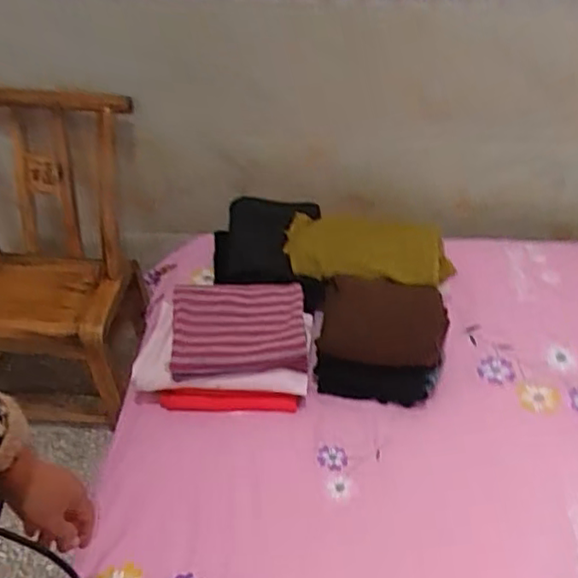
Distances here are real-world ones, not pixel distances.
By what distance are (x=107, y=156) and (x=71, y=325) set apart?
1.356 feet

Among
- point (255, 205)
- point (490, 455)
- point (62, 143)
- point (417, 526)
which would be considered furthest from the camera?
point (62, 143)

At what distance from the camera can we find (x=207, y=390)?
98.8 centimetres

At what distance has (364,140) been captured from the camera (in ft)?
4.902

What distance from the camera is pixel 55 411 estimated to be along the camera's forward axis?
5.166 ft

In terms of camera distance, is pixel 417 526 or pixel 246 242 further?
pixel 246 242

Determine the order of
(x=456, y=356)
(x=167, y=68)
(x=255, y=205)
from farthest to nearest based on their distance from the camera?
1. (x=167, y=68)
2. (x=255, y=205)
3. (x=456, y=356)

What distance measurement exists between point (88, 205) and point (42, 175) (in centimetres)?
18.2

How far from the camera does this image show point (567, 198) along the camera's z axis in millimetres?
1588

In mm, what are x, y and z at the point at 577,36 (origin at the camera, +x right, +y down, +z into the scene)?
(606, -528, 1343)

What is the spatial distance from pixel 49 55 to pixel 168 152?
0.305 m

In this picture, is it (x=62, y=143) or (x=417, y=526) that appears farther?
(x=62, y=143)

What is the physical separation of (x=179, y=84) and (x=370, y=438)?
2.781 ft

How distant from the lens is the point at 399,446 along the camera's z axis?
0.960 metres

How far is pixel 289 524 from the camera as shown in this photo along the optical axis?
862 millimetres

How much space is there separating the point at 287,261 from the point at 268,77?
40.7 centimetres

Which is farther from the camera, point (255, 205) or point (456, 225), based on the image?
point (456, 225)

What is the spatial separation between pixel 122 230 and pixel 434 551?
1118mm

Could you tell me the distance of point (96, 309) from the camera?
1.452 metres

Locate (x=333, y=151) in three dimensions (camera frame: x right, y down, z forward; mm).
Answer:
(103, -308, 1474)

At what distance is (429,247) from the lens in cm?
106.6

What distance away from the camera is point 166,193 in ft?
5.232

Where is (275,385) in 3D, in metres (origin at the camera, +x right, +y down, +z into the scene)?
(-0.020, 0.149, 0.984)
